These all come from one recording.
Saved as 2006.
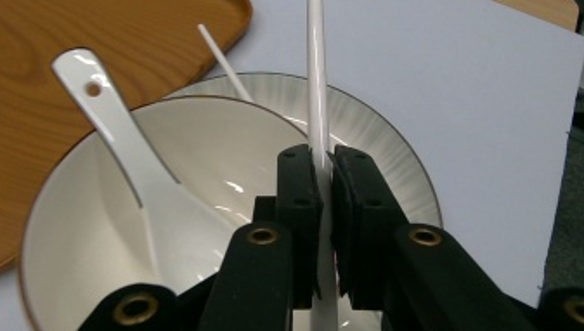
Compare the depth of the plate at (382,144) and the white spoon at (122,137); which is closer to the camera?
The white spoon
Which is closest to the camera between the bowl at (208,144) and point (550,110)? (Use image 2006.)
The bowl at (208,144)
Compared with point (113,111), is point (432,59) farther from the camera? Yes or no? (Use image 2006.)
Yes
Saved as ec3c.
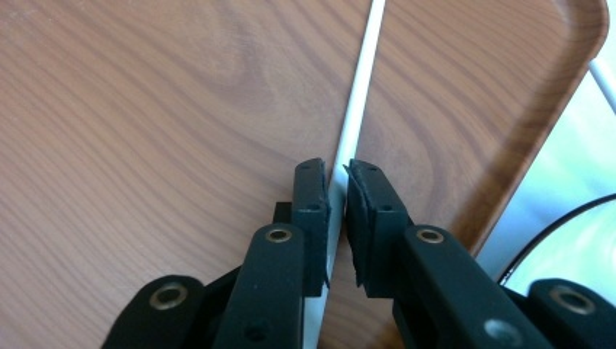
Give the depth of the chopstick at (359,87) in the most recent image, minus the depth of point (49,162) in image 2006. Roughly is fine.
-10 cm
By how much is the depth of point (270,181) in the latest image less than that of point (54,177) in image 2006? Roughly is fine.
3 cm
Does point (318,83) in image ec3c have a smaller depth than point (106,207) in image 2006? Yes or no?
Yes
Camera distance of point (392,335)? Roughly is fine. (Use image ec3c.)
10 cm
